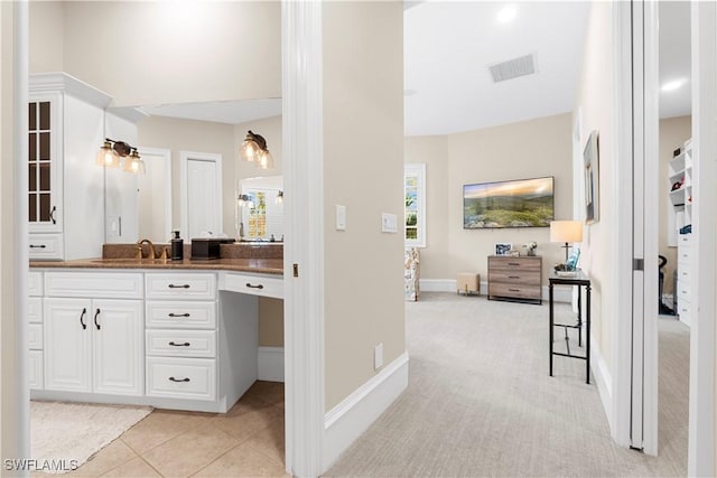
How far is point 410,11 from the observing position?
3168mm

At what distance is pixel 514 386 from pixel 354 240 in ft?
5.27

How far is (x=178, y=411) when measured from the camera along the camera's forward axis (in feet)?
7.25

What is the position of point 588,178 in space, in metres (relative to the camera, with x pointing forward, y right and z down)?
(2.98, 1.89, -0.50)

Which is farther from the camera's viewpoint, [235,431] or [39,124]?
[39,124]

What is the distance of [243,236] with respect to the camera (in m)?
2.80

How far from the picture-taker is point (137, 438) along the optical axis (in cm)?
190

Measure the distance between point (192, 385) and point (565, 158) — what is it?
6.02m

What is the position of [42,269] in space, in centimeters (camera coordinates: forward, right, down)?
(227, -198, 19)

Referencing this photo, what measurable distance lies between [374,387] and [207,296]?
1.11 meters

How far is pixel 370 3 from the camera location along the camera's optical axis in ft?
6.91

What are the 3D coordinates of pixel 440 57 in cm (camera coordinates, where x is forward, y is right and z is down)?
(398, 90, -199)

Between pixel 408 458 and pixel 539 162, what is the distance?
558 cm

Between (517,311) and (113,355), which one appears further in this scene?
(517,311)

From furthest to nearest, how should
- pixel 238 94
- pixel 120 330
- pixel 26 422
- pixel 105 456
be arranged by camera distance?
pixel 238 94, pixel 120 330, pixel 105 456, pixel 26 422

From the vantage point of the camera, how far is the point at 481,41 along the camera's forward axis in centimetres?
364

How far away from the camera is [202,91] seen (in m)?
2.72

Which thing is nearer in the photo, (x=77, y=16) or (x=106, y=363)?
(x=106, y=363)

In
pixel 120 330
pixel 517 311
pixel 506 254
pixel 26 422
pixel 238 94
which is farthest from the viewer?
pixel 506 254

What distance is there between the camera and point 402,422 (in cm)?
203

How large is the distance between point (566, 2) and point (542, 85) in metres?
1.80

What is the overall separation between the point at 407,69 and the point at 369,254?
310 cm

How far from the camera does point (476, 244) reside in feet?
21.4
